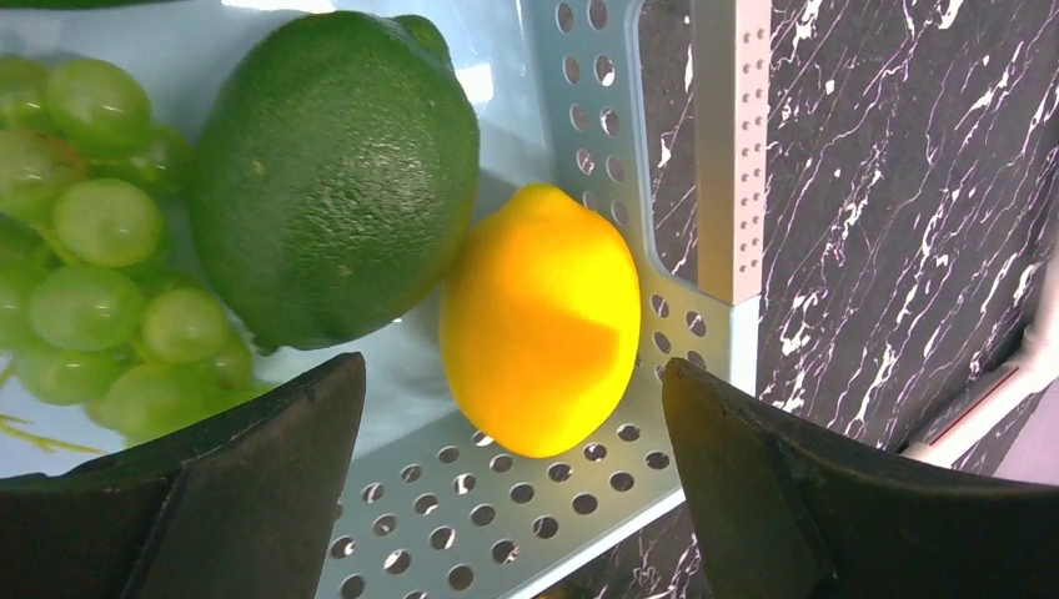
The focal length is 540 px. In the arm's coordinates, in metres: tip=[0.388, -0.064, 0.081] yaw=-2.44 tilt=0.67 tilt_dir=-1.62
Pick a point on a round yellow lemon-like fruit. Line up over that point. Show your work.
Round yellow lemon-like fruit: pixel (542, 283)
Going straight down, the gripper lands at: (503, 361)
Error right in the image ≈ 0.012 m
Error up in the image ≈ 0.022 m
Image right, in the arm's axes = (cos(yaw), sin(yaw)) = (cos(-2.44), sin(-2.44)) = (-0.764, -0.645)
Image up, in the arm's axes = (-sin(yaw), cos(yaw)) = (0.645, -0.764)
Move = error right * image right + error up * image up = 0.012 * (-0.764, -0.645) + 0.022 * (0.645, -0.764) = (0.005, -0.025) m
Goal = tip + move = (0.388, -0.064) + (0.005, -0.025) = (0.393, -0.089) m
Distance to move = sqrt(0.005^2 + (-0.025)^2) = 0.025 m
Lined up before the move (within 0.02 m)? 0.025 >= 0.02, so no
